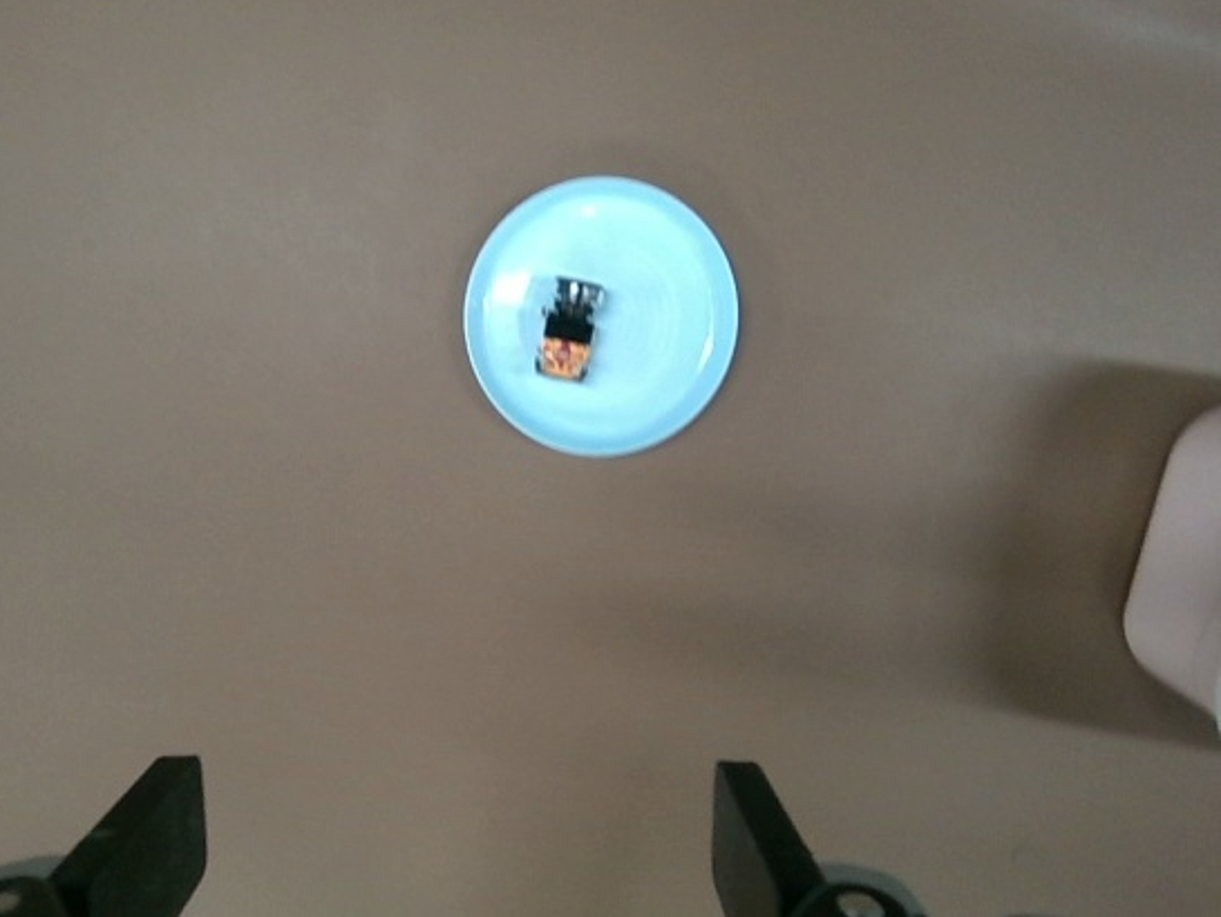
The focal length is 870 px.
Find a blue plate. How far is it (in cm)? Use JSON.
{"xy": [622, 235], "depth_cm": 59.4}
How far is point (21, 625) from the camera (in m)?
0.676
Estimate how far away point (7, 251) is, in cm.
63.4
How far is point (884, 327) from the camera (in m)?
0.598
